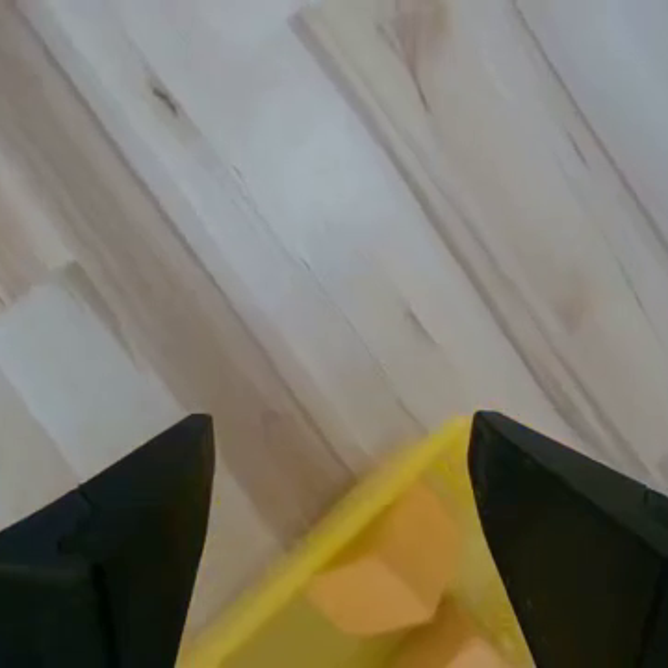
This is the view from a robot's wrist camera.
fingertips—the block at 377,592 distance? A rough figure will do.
104 mm.

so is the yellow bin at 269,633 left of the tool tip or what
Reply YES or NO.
YES.

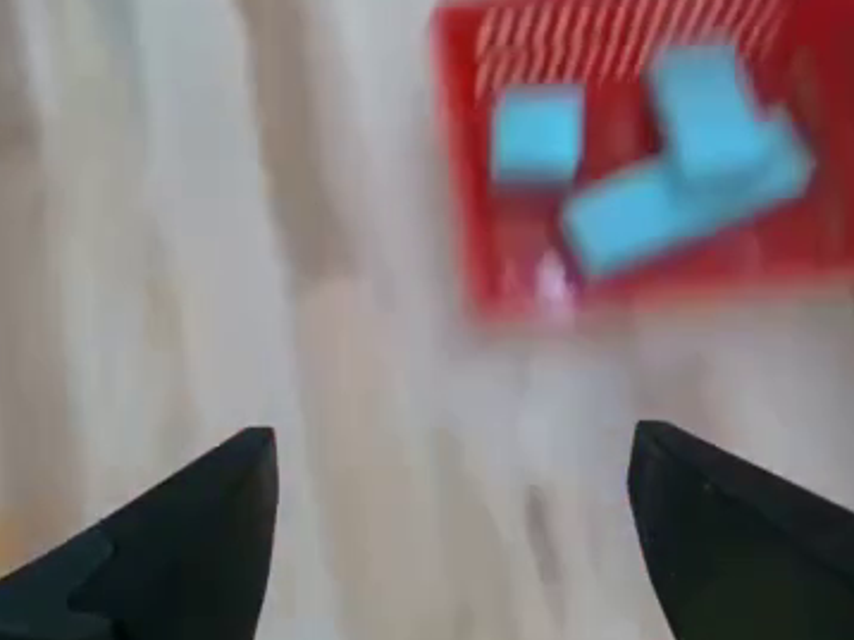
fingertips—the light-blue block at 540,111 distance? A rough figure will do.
194 mm.

